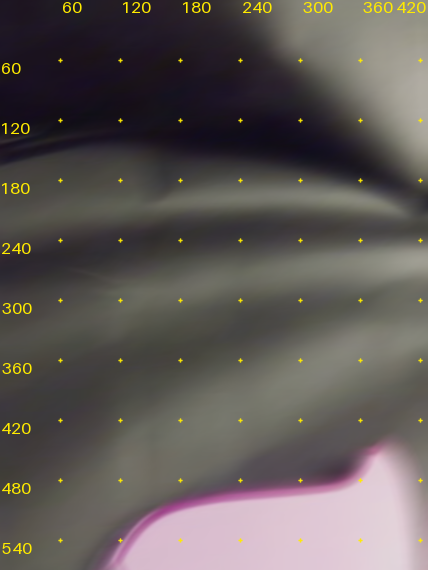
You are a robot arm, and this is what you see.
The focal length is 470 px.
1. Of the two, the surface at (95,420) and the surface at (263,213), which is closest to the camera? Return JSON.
{"result": "surface at (95,420)"}
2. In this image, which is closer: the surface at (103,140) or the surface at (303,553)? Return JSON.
{"result": "surface at (303,553)"}
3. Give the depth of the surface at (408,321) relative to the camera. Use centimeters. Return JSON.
{"result_cm": 39.9}
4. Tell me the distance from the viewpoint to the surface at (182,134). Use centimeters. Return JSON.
{"result_cm": 34.6}
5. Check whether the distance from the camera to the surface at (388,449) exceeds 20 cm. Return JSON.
{"result": true}
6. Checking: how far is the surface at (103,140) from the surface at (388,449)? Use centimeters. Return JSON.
{"result_cm": 32.8}
